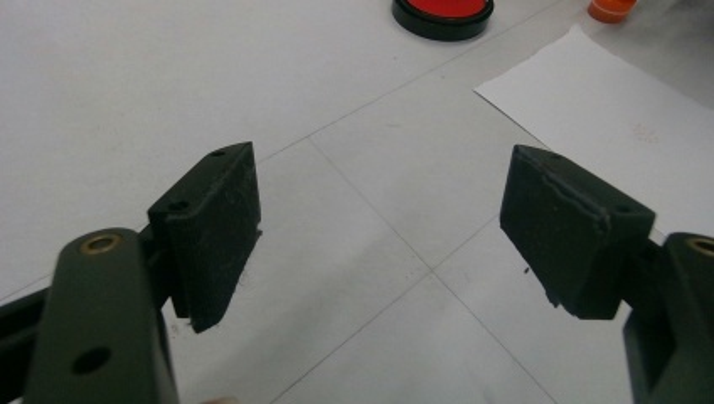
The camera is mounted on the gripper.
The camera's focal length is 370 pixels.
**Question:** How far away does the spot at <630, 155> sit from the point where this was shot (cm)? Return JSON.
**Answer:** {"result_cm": 19.6}

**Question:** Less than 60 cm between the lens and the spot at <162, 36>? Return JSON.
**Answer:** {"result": true}

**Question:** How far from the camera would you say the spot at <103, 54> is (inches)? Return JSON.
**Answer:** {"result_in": 8.4}

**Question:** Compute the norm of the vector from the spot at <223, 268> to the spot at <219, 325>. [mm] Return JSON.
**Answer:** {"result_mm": 62}

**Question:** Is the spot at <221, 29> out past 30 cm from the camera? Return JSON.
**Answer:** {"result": false}

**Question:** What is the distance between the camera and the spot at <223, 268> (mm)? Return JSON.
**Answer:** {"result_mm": 87}

